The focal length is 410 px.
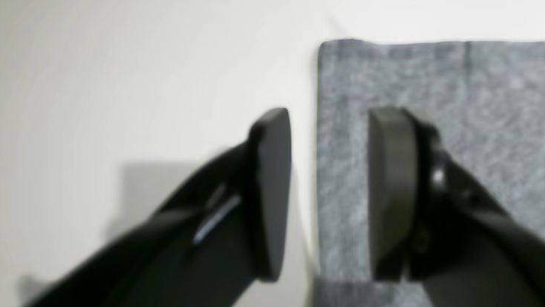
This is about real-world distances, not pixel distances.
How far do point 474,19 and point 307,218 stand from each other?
0.595ft

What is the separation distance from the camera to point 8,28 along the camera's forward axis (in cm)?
31.9

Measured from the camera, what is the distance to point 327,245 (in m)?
0.223

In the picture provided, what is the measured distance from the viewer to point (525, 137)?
22.8cm

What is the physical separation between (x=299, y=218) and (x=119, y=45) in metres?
0.174

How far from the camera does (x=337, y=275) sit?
0.216m

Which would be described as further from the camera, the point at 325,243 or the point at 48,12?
the point at 48,12

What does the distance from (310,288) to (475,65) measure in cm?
17.7

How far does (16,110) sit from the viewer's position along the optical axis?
0.949ft

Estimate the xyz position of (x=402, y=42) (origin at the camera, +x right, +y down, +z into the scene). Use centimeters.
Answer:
(8.9, -7.5, 26.7)

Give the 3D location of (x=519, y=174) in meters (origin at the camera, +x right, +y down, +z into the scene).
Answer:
(0.146, 0.012, 0.220)

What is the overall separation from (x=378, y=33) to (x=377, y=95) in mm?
51

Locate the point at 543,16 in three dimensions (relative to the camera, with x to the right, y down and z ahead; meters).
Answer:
(0.188, -0.097, 0.258)

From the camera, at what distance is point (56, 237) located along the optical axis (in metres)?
0.250

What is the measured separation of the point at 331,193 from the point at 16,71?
0.226m

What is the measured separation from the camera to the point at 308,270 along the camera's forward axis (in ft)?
0.722

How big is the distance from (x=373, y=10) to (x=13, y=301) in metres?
0.278

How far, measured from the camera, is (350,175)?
0.775ft

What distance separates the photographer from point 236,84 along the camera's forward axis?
27.2cm

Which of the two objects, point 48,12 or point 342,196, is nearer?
point 342,196
